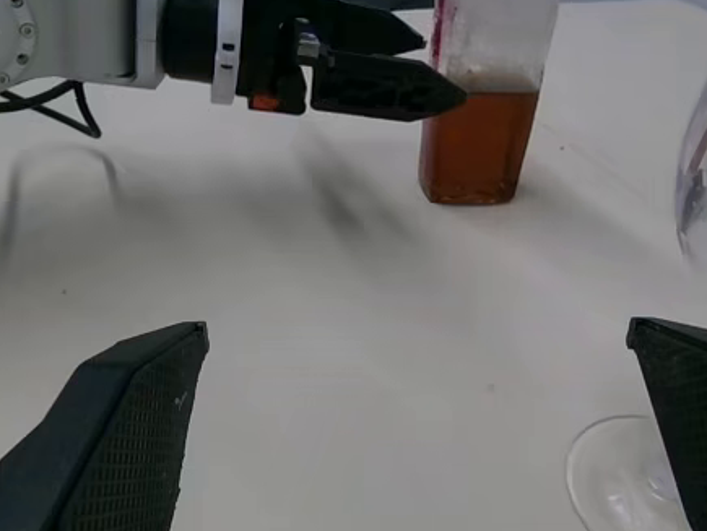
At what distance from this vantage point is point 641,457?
0.225 m

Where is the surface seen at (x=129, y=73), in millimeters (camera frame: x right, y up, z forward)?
(-103, 88, 297)

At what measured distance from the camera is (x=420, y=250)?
12.92 inches

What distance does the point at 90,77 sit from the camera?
29.1cm

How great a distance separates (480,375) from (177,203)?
196mm

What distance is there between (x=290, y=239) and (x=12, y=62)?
0.482 ft

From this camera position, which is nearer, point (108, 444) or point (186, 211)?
point (108, 444)

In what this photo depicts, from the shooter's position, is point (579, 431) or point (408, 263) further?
point (408, 263)

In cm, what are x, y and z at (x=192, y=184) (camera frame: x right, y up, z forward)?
(-9.3, 4.7, 37.4)

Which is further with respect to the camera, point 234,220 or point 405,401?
point 234,220

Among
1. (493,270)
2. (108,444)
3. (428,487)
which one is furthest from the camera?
(493,270)

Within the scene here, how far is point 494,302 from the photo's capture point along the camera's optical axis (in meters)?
0.295

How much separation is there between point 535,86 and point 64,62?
0.226 metres

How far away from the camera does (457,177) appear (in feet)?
1.173

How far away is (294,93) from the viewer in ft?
0.996

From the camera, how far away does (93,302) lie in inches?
11.38

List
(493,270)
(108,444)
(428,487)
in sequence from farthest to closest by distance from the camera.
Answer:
(493,270)
(428,487)
(108,444)

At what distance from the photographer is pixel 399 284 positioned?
30.4 centimetres

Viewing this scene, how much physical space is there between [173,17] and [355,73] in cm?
8.2

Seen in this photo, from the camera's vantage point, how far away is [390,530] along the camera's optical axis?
201mm

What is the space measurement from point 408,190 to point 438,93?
0.080 m

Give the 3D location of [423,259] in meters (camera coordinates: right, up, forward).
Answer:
(0.035, 0.003, 0.323)

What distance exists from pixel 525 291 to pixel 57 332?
8.30 inches
